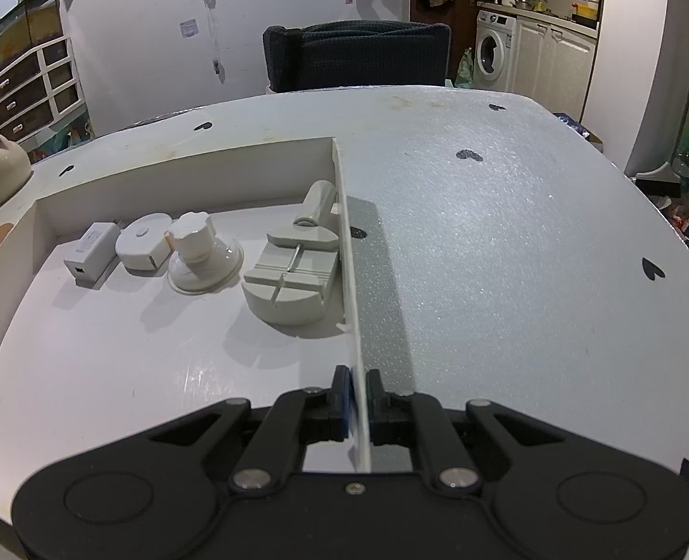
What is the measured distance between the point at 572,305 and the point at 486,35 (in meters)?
2.916

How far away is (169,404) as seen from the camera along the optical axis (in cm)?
16.0

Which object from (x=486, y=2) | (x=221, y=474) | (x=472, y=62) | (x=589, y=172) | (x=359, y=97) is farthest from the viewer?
(x=472, y=62)

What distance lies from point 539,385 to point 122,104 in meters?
1.382

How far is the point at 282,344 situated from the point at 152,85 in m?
1.200

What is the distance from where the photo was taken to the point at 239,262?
0.227m

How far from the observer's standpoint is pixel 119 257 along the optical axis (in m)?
0.228

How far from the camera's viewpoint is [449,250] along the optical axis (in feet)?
0.756

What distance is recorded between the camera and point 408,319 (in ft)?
0.634

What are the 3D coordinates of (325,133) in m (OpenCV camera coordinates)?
(-0.022, -0.164, 0.372)

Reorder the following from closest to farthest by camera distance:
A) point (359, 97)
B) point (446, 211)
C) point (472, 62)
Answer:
point (446, 211)
point (359, 97)
point (472, 62)

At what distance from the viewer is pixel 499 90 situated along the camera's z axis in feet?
6.944

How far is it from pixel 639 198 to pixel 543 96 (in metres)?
1.958

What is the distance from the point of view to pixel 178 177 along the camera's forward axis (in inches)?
10.26

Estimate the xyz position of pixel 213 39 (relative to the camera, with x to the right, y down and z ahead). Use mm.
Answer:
(-417, -755, 863)

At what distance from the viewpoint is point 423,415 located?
0.255ft

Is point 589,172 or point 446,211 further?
point 589,172

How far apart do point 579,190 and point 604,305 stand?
15.3 centimetres

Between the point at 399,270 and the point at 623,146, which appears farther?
the point at 623,146

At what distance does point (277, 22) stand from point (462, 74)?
2307 millimetres

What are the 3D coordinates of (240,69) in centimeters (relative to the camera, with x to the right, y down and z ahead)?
(-33.6, -67.3, 94.7)

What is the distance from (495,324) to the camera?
0.186 meters
